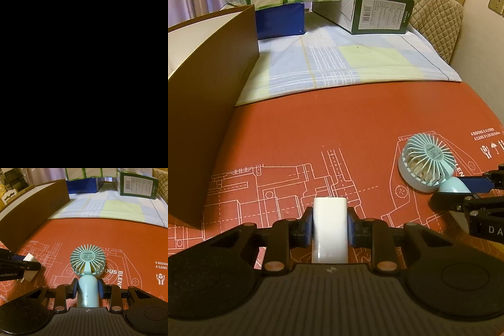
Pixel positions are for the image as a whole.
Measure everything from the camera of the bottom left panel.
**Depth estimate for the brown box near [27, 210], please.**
The brown box near [27, 210] sits about 26.0 cm away.

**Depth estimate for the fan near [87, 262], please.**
The fan near [87, 262] sits about 14.4 cm away.

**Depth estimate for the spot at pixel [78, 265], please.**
The spot at pixel [78, 265] sits about 14.9 cm away.

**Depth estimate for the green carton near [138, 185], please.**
The green carton near [138, 185] sits about 32.2 cm away.

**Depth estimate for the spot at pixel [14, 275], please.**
The spot at pixel [14, 275] sits about 11.9 cm away.

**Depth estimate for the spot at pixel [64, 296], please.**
The spot at pixel [64, 296] sits about 7.2 cm away.

